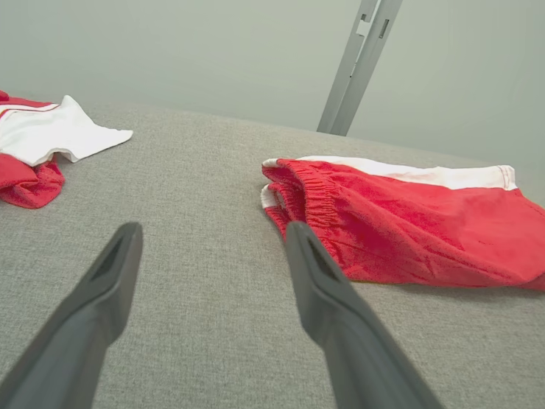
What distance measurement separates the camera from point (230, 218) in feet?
0.963

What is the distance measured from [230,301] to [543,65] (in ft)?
3.115

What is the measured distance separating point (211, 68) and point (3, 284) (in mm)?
648

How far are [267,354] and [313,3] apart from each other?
69.7cm

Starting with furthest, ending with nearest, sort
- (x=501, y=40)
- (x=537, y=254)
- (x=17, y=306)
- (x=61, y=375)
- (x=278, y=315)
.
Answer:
1. (x=501, y=40)
2. (x=537, y=254)
3. (x=278, y=315)
4. (x=17, y=306)
5. (x=61, y=375)

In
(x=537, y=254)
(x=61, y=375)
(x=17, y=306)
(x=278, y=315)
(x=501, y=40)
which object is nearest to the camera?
(x=61, y=375)

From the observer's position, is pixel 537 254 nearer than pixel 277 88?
Yes

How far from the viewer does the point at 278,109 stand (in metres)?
0.824

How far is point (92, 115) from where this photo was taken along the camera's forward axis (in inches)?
15.71

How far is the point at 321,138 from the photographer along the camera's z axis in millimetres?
505

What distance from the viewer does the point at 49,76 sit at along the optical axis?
0.687 meters

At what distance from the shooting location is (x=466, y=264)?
0.895ft

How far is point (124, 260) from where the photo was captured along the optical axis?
8.3 centimetres

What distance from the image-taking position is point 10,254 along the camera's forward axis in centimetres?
20.6

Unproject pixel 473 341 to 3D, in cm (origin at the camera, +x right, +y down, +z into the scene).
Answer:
(13.4, 9.3, 26.5)

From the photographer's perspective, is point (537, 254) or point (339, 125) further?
point (339, 125)

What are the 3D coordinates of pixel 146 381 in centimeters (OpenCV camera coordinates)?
(-6.5, 9.4, 17.9)

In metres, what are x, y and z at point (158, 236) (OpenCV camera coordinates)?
(-0.083, 0.023, 0.255)

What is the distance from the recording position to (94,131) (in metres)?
0.345

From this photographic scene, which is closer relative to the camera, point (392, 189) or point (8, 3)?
point (392, 189)

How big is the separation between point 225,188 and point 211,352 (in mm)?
161

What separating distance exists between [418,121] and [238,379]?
32.88 inches

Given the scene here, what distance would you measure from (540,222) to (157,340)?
0.383m
